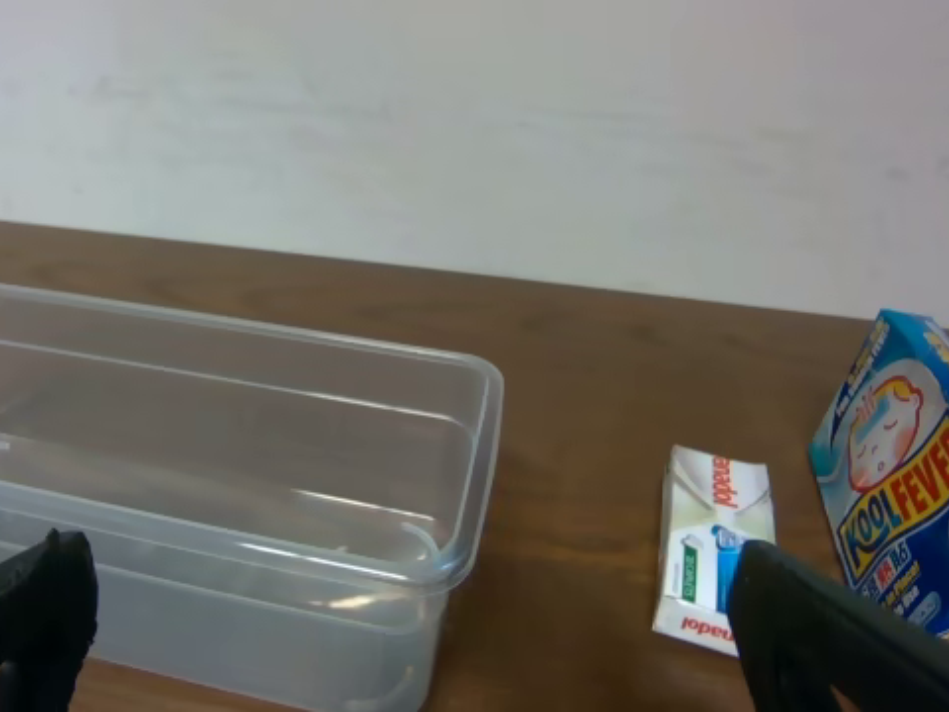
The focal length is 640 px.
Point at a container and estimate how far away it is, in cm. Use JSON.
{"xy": [261, 455], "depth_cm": 34.7}
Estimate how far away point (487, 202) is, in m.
0.588
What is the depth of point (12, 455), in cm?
36.4
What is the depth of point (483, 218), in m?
0.596
